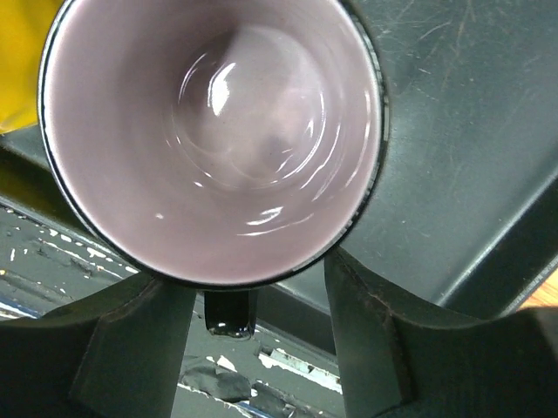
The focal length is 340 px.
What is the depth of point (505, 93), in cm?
15.7
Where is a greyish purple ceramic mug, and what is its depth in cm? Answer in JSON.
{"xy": [212, 128], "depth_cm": 11.6}
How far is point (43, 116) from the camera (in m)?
0.077
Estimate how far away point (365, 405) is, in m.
0.084
